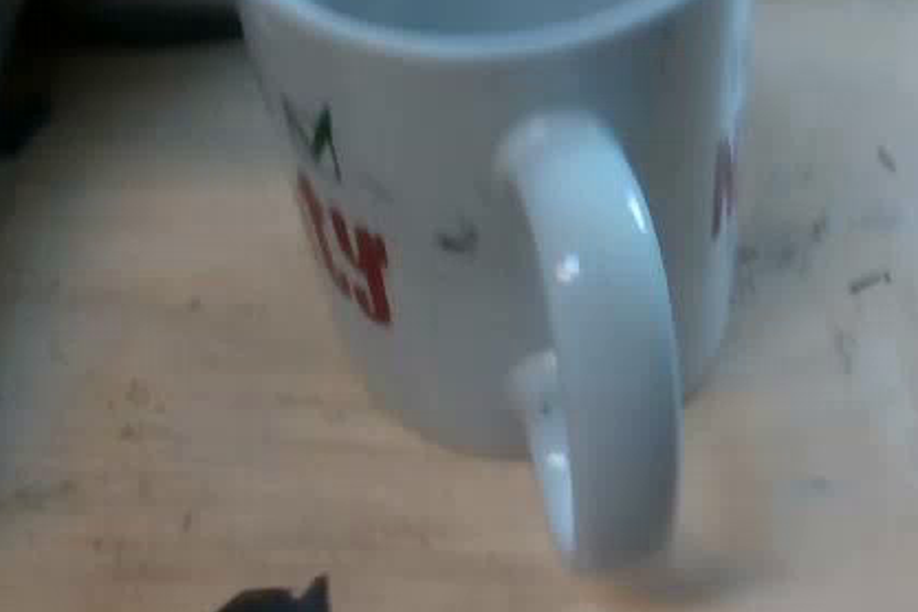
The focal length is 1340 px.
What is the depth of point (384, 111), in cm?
19.1
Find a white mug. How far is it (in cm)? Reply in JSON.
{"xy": [472, 119], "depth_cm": 18.9}
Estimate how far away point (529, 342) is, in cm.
22.5
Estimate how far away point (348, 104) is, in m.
0.193
